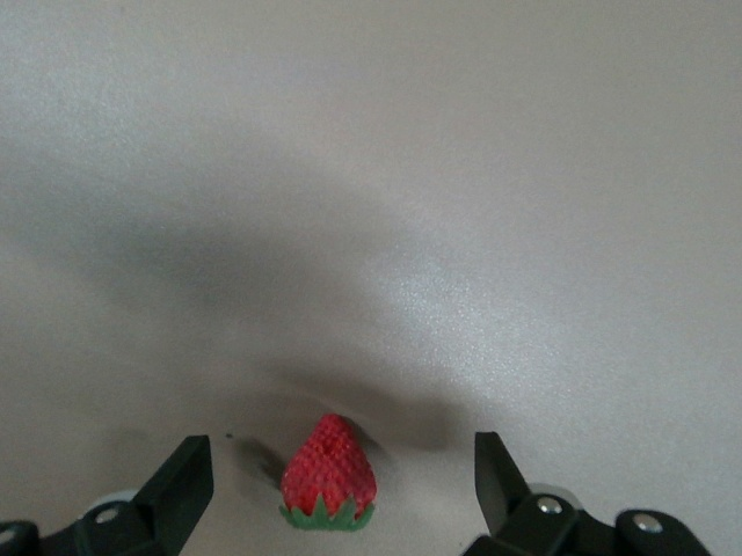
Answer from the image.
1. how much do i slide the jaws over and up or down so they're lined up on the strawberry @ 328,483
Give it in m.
Move 0.004 metres left and 0.001 metres down to align with the strawberry @ 328,483.
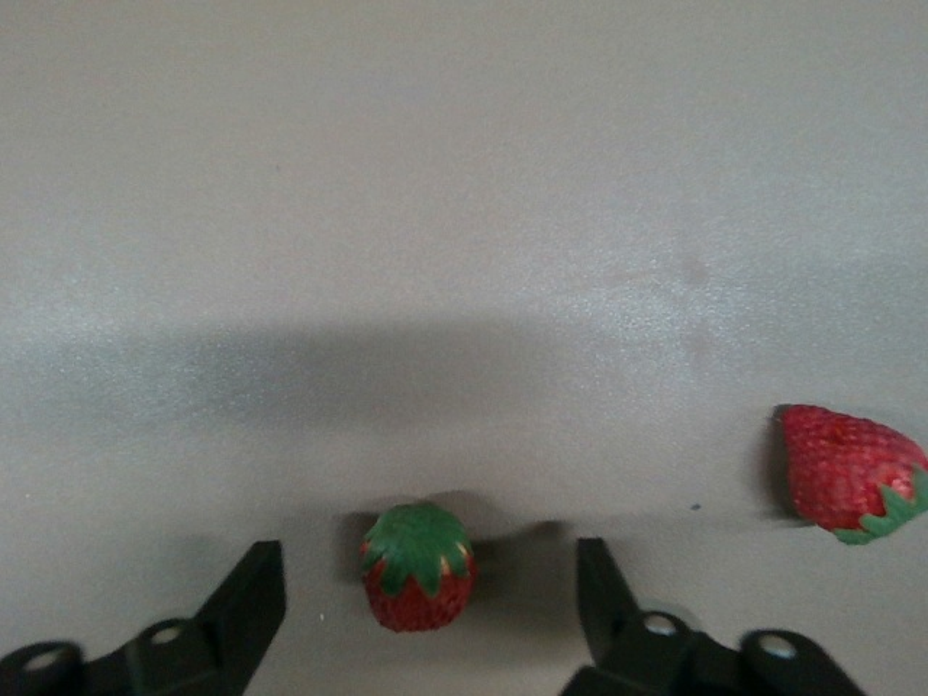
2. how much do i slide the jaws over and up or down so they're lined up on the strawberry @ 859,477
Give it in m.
Move 0.109 metres right and 0.030 metres up to align with the strawberry @ 859,477.
